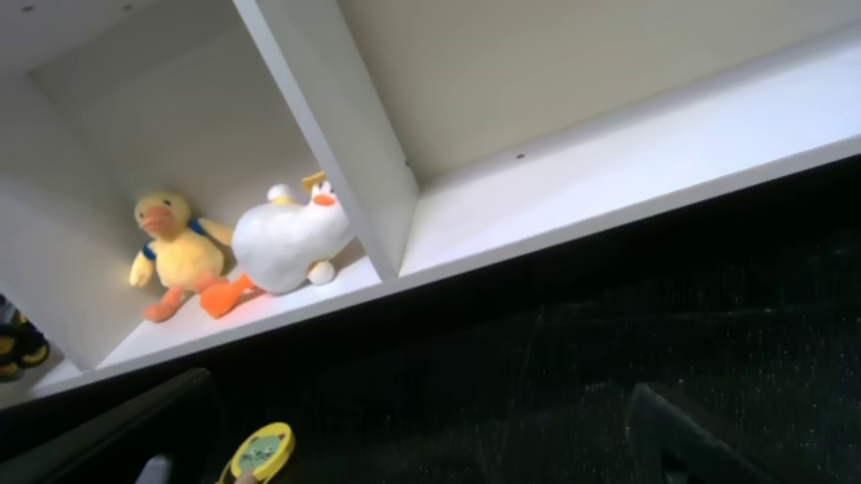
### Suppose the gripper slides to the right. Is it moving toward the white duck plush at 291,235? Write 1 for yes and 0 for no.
0

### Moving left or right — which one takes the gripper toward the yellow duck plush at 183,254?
left

